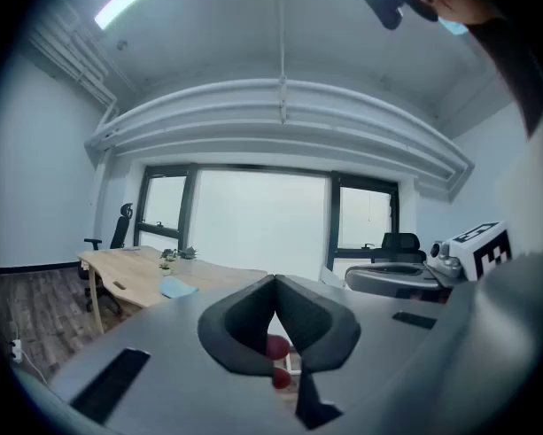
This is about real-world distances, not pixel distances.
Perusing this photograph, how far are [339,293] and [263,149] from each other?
1283 millimetres

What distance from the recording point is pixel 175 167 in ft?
4.997

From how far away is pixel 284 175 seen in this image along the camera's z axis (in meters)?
1.478

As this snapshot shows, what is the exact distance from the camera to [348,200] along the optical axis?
4.564 ft

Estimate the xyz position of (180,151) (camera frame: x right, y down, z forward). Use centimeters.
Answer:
(-102.1, -73.5, 122.2)

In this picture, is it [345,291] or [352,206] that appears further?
[352,206]

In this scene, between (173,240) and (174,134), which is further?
(173,240)

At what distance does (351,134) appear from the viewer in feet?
3.224

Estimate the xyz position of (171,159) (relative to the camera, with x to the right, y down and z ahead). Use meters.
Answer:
(-1.245, -0.717, 1.344)

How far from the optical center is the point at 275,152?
3.755 ft

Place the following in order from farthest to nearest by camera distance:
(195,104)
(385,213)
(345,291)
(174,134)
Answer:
(385,213) > (174,134) > (195,104) > (345,291)

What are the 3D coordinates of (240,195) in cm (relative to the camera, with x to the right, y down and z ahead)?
(-35.7, -25.4, 149.9)

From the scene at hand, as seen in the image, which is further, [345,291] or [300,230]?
[300,230]

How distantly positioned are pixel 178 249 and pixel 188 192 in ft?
2.305

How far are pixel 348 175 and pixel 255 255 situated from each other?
138.8cm

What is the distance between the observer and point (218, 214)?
1.506 m

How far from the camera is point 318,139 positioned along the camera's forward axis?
43.90 inches

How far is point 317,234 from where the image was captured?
1.423 metres

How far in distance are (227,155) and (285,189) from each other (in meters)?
0.725

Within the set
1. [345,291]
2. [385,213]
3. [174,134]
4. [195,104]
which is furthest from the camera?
[385,213]

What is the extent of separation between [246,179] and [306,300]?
154.7 cm

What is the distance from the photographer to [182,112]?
876mm

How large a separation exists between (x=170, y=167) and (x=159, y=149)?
0.312 m
